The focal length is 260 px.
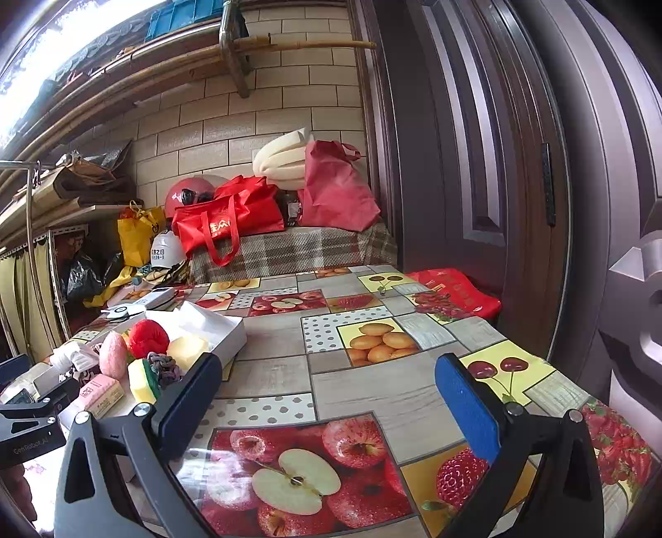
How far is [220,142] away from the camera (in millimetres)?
1025

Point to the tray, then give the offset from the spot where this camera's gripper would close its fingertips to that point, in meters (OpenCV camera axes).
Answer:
[232,335], offset (-0.137, 0.042, 0.210)

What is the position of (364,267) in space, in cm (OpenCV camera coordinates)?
(10.9, -3.9, 76.5)

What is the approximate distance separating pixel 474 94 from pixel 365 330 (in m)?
0.759

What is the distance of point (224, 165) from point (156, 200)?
0.404m

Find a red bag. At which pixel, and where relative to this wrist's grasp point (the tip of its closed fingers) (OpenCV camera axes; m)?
[455, 290], offset (0.402, -0.006, 0.606)

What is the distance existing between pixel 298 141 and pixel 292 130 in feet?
1.117

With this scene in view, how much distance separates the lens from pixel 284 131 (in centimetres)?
105.6

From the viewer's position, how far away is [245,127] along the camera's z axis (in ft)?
3.357

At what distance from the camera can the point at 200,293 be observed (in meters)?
0.652

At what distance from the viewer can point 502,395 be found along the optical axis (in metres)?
0.202

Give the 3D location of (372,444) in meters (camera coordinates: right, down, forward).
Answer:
(0.039, 0.141, 0.185)

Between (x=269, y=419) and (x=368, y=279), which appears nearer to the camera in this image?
(x=269, y=419)

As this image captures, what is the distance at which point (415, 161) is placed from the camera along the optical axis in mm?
797

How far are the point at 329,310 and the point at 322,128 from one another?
3.227ft

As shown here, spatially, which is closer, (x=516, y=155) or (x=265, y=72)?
(x=516, y=155)

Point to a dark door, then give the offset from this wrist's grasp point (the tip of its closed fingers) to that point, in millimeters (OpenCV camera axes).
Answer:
(476, 166), offset (453, -386, 500)

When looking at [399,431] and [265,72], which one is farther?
[265,72]

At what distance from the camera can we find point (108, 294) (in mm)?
826

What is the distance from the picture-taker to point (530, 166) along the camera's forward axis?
31.2cm
